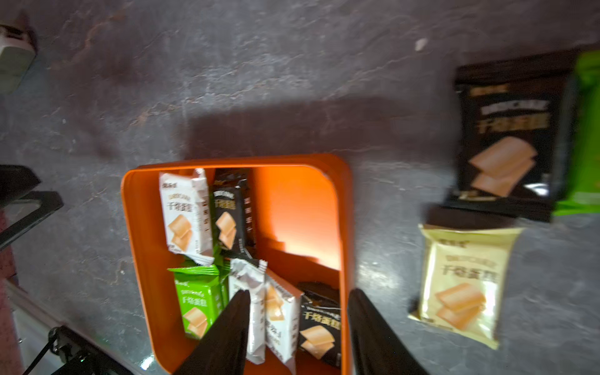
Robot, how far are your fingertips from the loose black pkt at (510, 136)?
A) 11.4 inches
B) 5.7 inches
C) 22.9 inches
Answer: B)
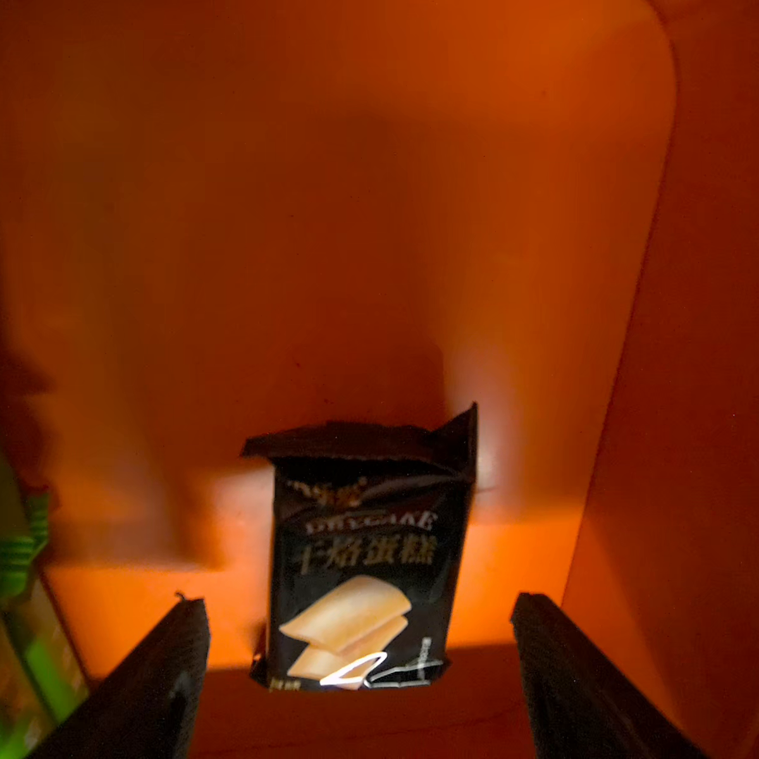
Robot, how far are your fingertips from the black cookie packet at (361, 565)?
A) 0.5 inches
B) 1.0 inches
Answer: A)
